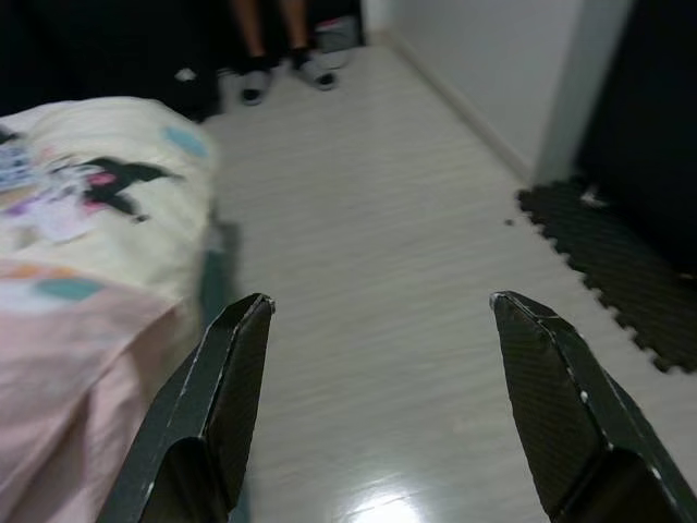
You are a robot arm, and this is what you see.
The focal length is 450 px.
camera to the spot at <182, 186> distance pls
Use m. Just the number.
0.715
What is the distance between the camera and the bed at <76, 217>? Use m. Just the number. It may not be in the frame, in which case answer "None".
0.561
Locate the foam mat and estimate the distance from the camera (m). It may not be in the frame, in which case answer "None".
<611, 274>, 0.936m
